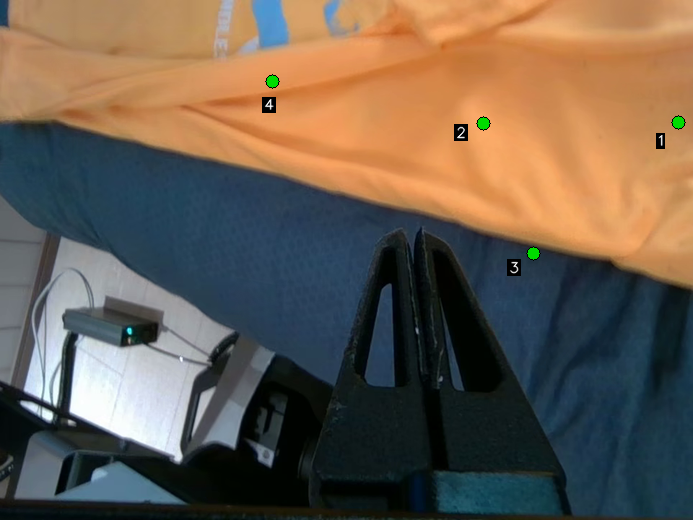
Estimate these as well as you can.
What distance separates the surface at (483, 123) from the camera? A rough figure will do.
240mm
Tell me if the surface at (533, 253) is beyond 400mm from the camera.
no
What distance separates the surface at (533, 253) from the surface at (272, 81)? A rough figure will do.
199mm
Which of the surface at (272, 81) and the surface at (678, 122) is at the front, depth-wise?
the surface at (678, 122)
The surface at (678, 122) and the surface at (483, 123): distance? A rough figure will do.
88mm
